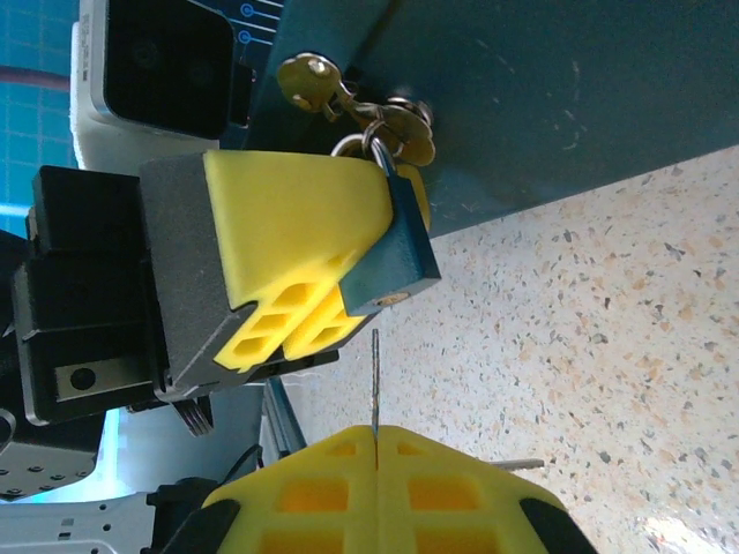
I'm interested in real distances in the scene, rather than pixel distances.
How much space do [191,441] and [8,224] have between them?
41.6 centimetres

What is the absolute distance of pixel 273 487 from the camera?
6.8cm

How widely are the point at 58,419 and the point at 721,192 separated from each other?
0.596 ft

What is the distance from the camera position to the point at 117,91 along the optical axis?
0.132 meters

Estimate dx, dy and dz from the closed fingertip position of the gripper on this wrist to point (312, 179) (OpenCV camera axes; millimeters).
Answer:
(-14, -56, 1)

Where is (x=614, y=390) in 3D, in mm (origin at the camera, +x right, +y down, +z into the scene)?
(75, 34, 139)

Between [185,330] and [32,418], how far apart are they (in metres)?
0.050

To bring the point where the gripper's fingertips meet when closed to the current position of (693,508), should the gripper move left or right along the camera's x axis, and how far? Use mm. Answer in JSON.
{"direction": "right", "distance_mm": 81}

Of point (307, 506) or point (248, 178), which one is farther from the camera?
point (248, 178)

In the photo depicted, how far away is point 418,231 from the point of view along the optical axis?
95 mm

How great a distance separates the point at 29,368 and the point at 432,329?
0.594 ft

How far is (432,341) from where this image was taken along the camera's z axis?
24.8 cm

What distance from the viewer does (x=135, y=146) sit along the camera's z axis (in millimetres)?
148

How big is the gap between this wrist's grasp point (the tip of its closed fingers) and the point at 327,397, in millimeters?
342

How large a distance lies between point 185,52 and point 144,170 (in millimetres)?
53

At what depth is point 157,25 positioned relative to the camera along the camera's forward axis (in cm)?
13.7

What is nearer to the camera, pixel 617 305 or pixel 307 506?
pixel 307 506

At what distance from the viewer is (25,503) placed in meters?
0.368

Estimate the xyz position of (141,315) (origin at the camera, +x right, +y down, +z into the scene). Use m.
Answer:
(-0.066, 0.010, 0.129)

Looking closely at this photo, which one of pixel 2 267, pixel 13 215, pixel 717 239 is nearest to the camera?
pixel 717 239

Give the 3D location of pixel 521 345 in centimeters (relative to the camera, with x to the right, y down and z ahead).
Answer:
(6.0, 2.6, 18.0)

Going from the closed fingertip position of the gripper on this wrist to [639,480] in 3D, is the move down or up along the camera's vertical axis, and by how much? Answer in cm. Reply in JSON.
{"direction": "down", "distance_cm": 2.3}

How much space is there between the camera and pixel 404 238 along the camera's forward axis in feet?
0.304

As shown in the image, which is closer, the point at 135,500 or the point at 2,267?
the point at 2,267

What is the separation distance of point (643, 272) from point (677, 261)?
0.010m

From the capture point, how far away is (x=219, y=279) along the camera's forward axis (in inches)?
3.69

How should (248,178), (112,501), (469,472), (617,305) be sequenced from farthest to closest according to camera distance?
(112,501), (617,305), (248,178), (469,472)
